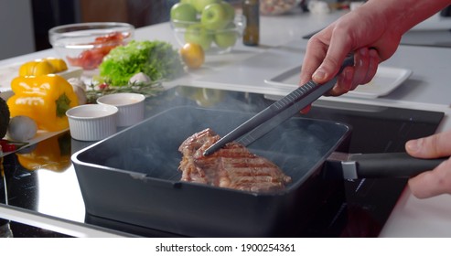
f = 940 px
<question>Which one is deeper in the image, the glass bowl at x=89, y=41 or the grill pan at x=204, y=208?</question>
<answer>the glass bowl</answer>
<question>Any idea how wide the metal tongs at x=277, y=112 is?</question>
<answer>26 mm</answer>
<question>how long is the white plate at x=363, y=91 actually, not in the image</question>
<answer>253 mm</answer>
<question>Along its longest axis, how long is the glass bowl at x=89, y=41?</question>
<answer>164 mm</answer>
